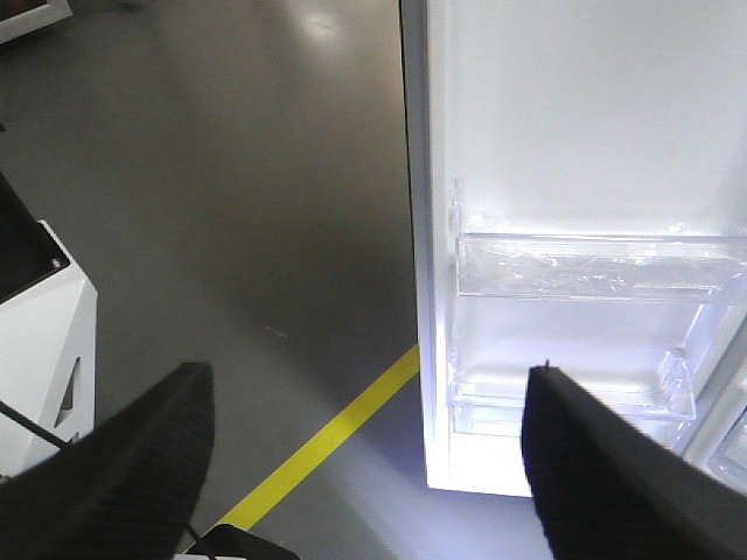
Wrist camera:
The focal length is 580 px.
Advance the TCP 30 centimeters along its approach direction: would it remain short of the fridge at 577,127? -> Yep
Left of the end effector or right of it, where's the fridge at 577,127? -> Right!
